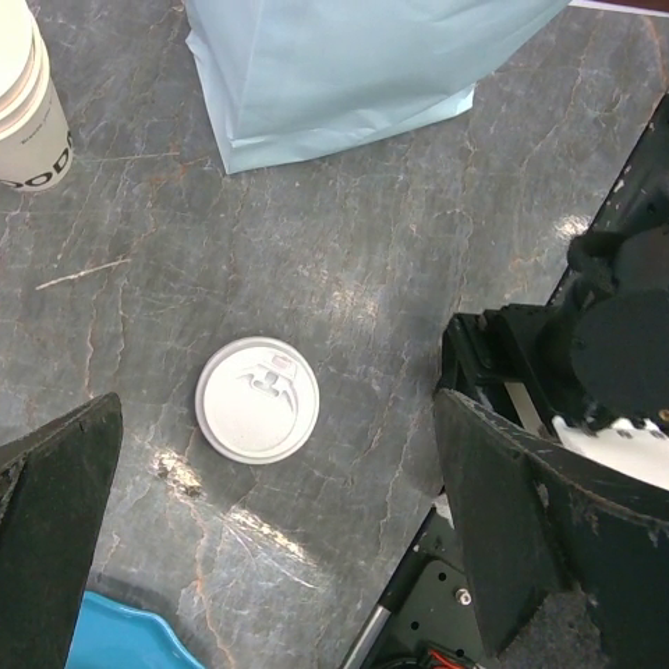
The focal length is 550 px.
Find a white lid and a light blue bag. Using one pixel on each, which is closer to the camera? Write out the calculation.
White lid: at (257, 389), depth ≈ 38.5 cm
Light blue bag: at (307, 80), depth ≈ 28.5 cm
Comparison: 28.5 < 38.5
Answer: light blue bag
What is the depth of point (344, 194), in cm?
42.5
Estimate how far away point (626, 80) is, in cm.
46.2
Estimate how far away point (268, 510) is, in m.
0.399
